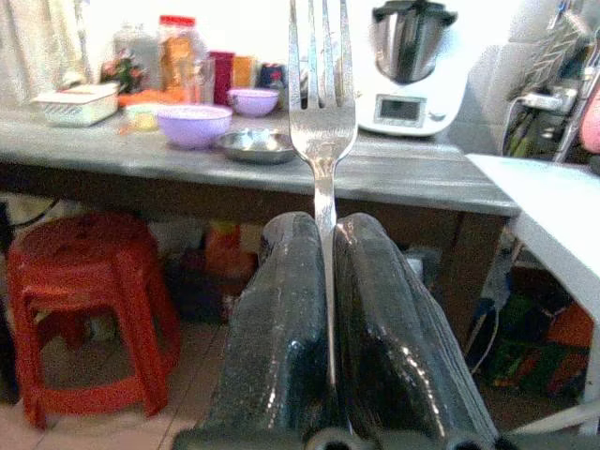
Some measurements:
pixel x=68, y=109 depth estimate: 0.797m
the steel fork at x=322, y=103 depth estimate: 0.126m
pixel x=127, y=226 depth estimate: 0.949m
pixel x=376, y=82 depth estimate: 0.933m
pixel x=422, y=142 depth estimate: 0.896m
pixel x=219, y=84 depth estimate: 1.129m
